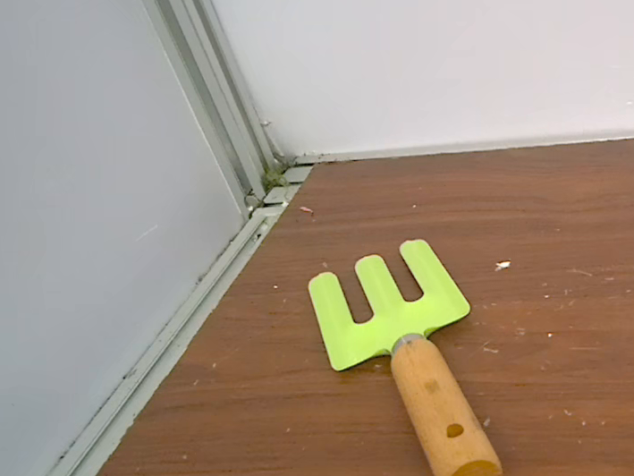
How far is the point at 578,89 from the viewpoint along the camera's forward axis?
43.3cm

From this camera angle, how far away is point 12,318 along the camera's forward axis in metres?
0.402

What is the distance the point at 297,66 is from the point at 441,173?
0.155 meters

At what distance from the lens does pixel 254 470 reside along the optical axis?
0.891 feet

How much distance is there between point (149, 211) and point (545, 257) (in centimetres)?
28.5

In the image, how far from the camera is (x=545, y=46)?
1.410 feet

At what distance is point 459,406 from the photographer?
0.219m

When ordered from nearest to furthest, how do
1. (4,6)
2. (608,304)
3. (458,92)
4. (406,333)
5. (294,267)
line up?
(608,304) → (406,333) → (294,267) → (4,6) → (458,92)

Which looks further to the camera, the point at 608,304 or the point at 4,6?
the point at 4,6

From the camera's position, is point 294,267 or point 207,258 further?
point 207,258

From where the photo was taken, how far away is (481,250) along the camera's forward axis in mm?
339

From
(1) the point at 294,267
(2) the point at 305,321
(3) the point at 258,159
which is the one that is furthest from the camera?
(3) the point at 258,159

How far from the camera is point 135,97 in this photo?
0.482 meters

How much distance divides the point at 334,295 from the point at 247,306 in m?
0.056

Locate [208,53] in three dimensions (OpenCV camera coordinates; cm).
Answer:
(-6.9, -12.4, 52.3)

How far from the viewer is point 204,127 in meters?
0.527

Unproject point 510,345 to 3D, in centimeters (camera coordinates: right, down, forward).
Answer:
(8.7, 4.6, 26.7)

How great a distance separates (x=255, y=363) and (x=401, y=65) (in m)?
0.257

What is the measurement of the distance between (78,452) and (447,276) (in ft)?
0.775

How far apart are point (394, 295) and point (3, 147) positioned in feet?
0.737

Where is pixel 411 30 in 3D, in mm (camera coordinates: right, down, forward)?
(72, -141, 467)

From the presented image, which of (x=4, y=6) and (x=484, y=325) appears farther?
(x=4, y=6)

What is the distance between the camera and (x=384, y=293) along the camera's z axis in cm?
32.8
